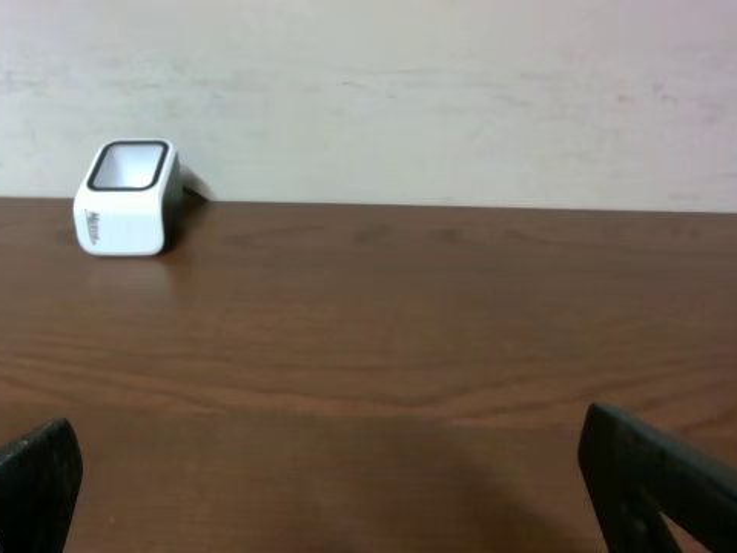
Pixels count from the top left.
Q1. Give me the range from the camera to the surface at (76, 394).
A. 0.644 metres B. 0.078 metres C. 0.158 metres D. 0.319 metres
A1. D

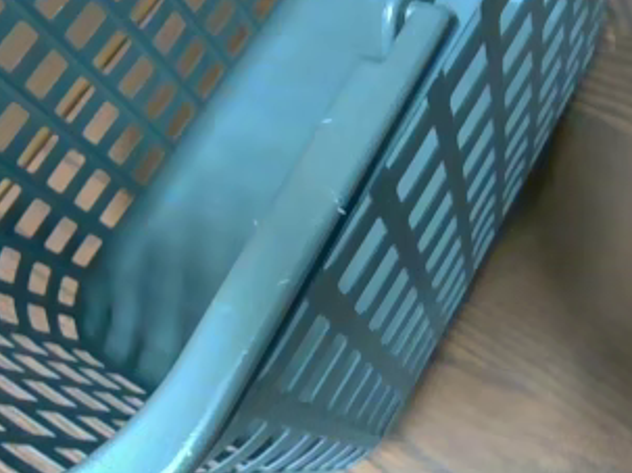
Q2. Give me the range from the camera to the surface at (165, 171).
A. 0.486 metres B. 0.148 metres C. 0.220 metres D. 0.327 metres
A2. A

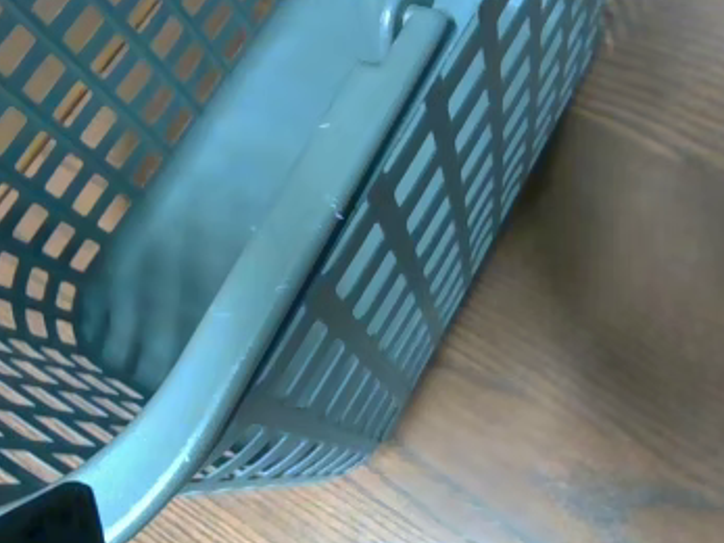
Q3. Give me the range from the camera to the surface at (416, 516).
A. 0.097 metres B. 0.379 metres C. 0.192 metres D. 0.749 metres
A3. B

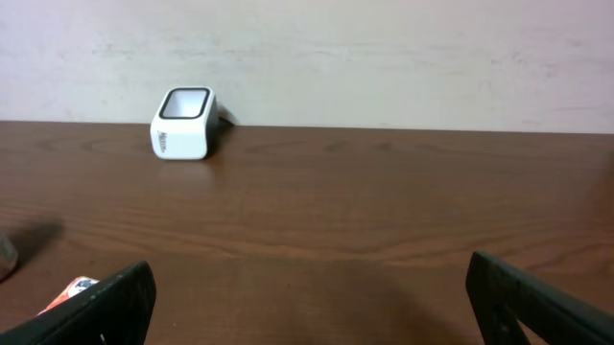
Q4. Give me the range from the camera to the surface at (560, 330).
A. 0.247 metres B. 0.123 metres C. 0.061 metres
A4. C

